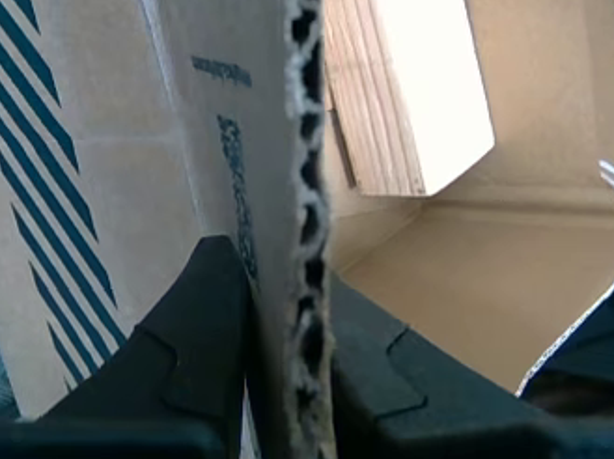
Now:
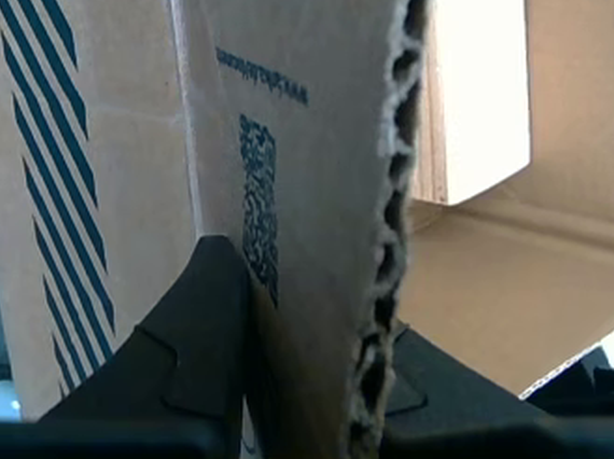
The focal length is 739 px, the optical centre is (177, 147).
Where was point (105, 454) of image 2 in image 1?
on the gripper
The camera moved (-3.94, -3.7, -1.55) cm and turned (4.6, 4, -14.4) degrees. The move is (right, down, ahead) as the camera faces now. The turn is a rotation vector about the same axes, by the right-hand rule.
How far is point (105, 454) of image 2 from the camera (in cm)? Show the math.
In image 1: it moves with the camera, so can't triangulate
Estimated depth: about 3.4 cm
